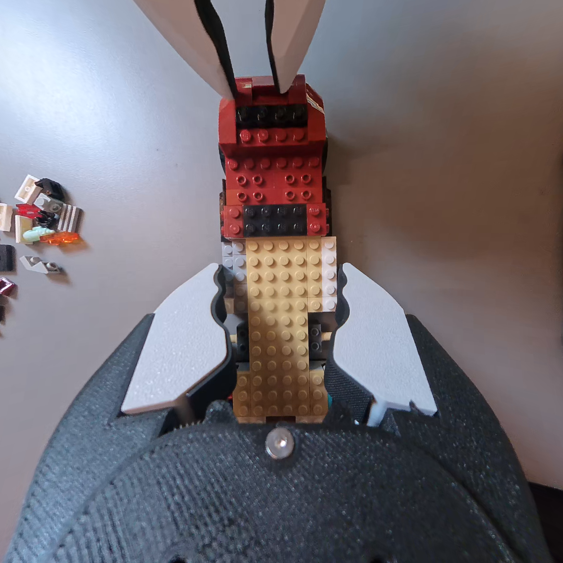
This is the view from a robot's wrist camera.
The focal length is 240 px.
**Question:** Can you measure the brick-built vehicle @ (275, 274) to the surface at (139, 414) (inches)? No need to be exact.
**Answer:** About 3 inches.

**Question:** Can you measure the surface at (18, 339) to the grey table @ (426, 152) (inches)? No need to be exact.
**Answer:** About 11 inches.

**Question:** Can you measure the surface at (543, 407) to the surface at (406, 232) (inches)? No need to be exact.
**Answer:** About 5 inches.

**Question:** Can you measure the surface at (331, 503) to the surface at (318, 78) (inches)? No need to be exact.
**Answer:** About 7 inches.

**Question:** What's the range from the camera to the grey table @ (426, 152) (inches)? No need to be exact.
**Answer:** About 6 inches.

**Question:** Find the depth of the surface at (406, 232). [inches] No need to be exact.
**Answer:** About 6 inches.

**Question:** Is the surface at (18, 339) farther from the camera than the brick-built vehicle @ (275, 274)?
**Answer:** Yep.

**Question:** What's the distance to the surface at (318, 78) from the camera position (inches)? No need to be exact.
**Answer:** About 6 inches.

